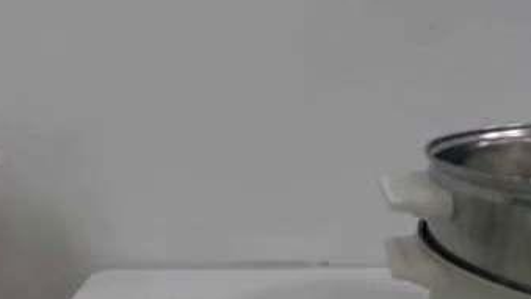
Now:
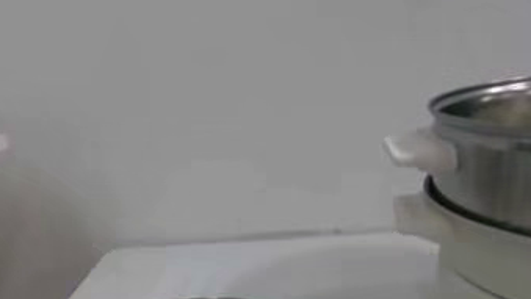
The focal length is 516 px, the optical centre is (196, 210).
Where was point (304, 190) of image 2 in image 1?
[296, 220]
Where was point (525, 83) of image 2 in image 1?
[521, 131]
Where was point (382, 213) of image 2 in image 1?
[375, 251]
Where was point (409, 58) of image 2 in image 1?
[406, 95]
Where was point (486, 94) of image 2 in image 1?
[482, 139]
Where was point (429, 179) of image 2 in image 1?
[423, 223]
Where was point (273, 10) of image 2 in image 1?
[273, 40]
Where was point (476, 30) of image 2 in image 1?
[473, 71]
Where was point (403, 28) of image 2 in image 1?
[401, 66]
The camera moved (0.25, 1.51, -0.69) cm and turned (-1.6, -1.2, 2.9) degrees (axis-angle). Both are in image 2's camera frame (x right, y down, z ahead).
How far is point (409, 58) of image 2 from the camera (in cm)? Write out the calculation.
Match in image 1: (406, 95)
Lens distortion: small
Without the rotation = (406, 95) rotated by (1.6, 1.2, -2.9) degrees = (414, 68)
Disparity in y = 68 - 58 = 10 px
Pixels from centre = 68 - 210 = -142 px
Depth = (focal length · move down - pixels from centre · move ahead) / disparity = (516 · 1.51 - (-142) · (-0.69)) / 10 = (779.16 - 97.98) / 10 = 681.18 / 10 = 68.1 cm
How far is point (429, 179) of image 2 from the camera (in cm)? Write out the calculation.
Match in image 1: (423, 223)
Lens distortion: small
Without the rotation = (423, 223) rotated by (1.6, 1.2, -2.9) degrees = (436, 197)
Disparity in y = 197 - 179 = 18 px
Pixels from centre = 197 - 210 = -13 px
Depth = (focal length · move down - pixels from centre · move ahead) / disparity = (516 · 1.51 - (-13) · (-0.69)) / 18 = (779.16 - 8.97) / 18 = 770.19 / 18 = 42.8 cm
